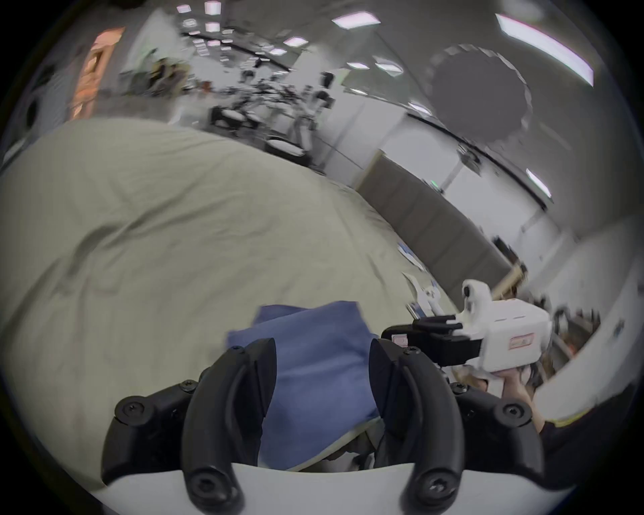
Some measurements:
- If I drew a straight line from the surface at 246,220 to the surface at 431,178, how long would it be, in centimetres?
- Around 774.8 centimetres.
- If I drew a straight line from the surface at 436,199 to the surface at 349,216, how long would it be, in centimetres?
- Around 56.1 centimetres.
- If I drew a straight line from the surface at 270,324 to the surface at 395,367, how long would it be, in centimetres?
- Around 18.4 centimetres.
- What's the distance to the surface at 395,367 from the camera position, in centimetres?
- 6.5 centimetres, roughly.
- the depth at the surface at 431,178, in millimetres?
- 6090 millimetres from the camera.
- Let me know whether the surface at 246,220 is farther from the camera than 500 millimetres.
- no
